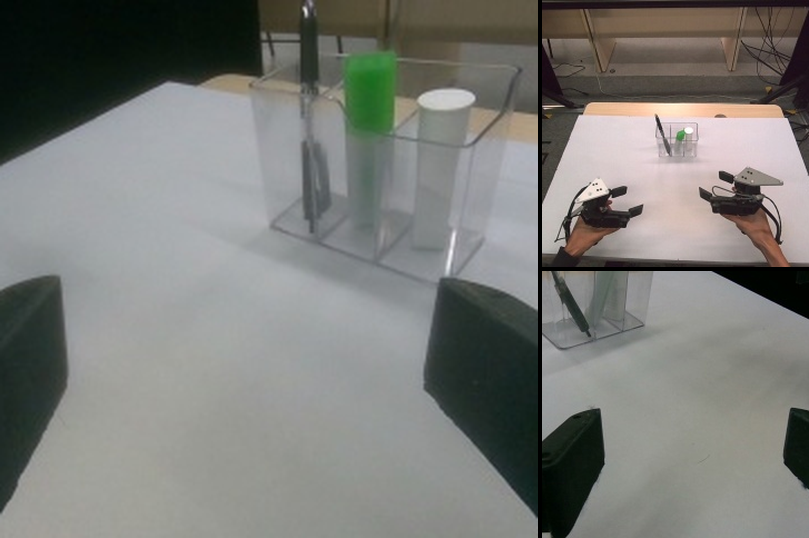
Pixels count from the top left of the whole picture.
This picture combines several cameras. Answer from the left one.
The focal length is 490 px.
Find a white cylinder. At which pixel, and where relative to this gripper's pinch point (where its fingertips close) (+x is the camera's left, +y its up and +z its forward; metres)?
(440, 158), offset (-0.086, 0.059, 0.129)

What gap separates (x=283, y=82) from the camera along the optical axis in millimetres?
306

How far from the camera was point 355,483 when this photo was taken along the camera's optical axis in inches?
8.06

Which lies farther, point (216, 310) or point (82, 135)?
point (82, 135)

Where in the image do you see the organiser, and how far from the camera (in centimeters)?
[386,169], 26.2 centimeters

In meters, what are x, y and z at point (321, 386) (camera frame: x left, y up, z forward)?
(-0.025, -0.057, 0.242)

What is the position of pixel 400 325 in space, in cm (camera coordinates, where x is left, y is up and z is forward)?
(-6.8, -3.0, 26.9)

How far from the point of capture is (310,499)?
0.201m

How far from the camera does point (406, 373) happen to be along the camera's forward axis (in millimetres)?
245

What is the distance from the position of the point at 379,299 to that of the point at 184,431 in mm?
132

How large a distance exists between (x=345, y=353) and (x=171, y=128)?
1.129 ft

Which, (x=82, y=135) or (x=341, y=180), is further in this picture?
(x=82, y=135)

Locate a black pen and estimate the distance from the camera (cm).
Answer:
(310, 124), 27.3 cm

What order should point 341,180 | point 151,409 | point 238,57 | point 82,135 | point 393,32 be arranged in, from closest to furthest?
point 151,409, point 341,180, point 82,135, point 238,57, point 393,32

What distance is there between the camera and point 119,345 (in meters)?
0.273

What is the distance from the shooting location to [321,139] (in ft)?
0.903

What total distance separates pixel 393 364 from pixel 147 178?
0.910ft

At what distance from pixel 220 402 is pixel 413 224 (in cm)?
13.9

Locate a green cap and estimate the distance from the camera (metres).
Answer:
[368, 128], 0.256 metres

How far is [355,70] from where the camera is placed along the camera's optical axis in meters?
0.238

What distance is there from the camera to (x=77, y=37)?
44.57 inches
